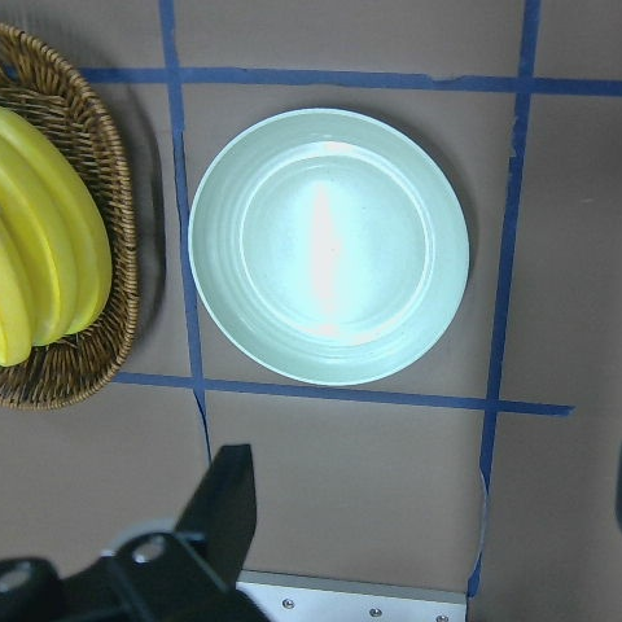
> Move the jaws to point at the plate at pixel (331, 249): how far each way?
2.4 inches left, 0.9 inches up
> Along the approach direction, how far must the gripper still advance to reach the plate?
11.4 inches
